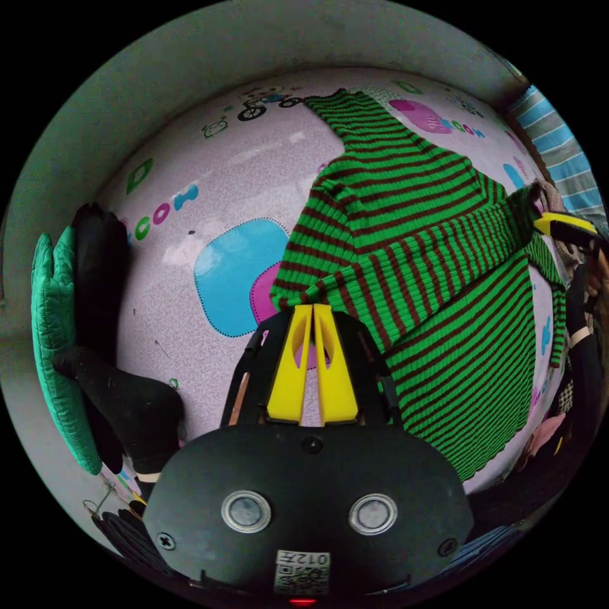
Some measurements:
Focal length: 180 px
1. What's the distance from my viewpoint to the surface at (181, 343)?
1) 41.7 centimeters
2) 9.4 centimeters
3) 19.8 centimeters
3) 19.8 centimeters
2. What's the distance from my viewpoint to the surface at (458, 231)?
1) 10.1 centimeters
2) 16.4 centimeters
2) 16.4 centimeters
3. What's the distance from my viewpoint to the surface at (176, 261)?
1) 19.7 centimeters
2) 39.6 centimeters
1) 19.7 centimeters
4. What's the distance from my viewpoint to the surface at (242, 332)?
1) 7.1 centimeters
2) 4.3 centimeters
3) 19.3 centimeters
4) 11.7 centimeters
3) 19.3 centimeters
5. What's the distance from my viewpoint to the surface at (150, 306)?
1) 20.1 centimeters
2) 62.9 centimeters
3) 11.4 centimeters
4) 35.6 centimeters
1) 20.1 centimeters
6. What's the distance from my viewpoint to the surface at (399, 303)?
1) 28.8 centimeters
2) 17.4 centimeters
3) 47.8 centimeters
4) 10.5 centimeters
2) 17.4 centimeters
